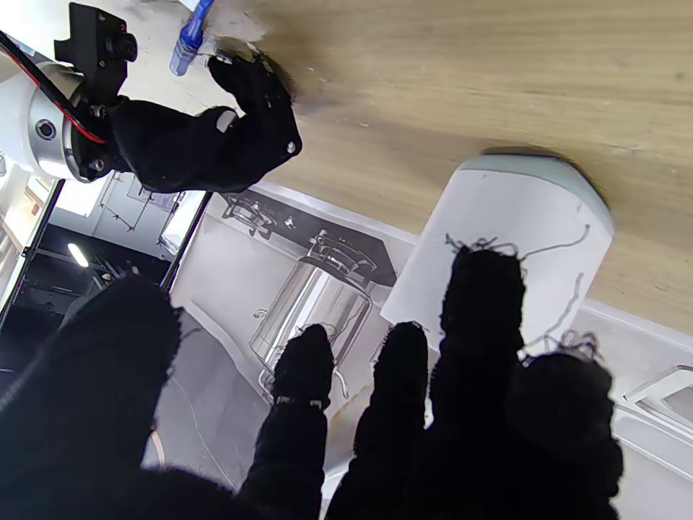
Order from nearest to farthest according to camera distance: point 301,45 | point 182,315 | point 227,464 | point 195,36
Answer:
point 301,45 → point 195,36 → point 227,464 → point 182,315

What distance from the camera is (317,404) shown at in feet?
0.413

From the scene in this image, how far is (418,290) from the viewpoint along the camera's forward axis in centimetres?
21.5

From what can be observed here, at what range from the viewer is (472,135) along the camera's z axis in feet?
0.725

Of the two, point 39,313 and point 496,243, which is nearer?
point 496,243

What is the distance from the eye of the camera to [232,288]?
1.008 meters

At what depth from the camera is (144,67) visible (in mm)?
477

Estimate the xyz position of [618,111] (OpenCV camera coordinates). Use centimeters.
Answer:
(10.1, -5.5, 14.4)

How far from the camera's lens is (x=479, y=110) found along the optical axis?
19.3 centimetres

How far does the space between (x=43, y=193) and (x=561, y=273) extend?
159.1 cm

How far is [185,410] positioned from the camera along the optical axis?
954 mm

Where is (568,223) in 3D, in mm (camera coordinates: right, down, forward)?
(110, -18, 191)

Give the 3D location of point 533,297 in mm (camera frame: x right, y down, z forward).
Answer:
(94, 19, 193)

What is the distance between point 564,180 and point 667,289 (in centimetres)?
19.5

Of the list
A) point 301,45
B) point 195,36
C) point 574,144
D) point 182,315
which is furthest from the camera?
point 182,315

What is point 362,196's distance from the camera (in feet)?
1.858

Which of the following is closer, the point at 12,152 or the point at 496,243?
the point at 496,243

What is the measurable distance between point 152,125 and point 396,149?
0.169m

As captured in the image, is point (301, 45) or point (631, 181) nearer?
point (631, 181)

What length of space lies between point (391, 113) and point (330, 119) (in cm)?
8.3

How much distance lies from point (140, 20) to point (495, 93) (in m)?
0.315

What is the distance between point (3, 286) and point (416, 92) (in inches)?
66.56

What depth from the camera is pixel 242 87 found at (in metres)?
0.282
